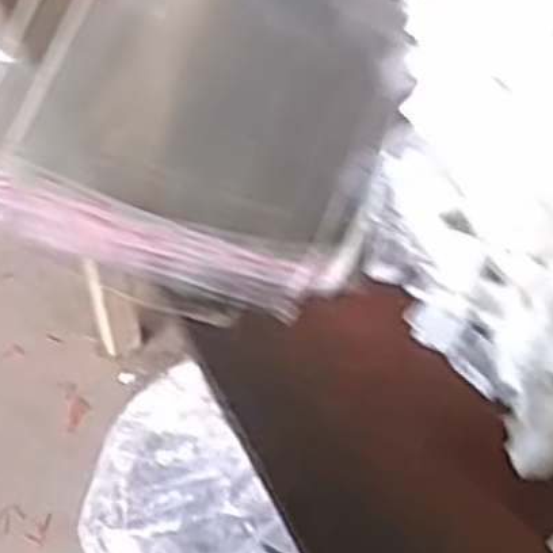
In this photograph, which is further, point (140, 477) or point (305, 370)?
point (140, 477)

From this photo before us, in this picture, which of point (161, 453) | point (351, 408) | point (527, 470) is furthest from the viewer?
point (161, 453)

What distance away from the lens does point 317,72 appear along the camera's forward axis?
0.555m

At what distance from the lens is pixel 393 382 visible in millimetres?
490

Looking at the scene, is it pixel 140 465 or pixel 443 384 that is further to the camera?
pixel 140 465

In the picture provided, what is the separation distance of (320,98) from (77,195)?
0.144m

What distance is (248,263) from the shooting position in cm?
49.8

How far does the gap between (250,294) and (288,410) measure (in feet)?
0.222

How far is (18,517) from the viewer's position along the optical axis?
1134 millimetres

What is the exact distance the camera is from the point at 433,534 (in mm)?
460

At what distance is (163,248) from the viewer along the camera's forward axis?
0.503m

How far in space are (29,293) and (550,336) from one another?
926mm

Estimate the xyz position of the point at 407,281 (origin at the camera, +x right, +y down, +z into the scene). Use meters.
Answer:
(0.065, 0.002, 0.495)

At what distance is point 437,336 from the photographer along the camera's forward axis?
477 mm

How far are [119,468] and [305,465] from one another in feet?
2.070

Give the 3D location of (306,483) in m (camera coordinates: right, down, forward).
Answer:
(0.015, 0.104, 0.501)

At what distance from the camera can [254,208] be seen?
1.693 feet

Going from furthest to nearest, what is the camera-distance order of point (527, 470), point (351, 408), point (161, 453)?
point (161, 453) → point (351, 408) → point (527, 470)

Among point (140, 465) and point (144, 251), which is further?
point (140, 465)

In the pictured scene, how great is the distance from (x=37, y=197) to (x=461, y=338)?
223 mm

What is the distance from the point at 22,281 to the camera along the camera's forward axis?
1261 millimetres

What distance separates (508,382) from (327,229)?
0.386 ft

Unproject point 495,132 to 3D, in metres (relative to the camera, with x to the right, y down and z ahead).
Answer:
(0.111, -0.073, 0.504)
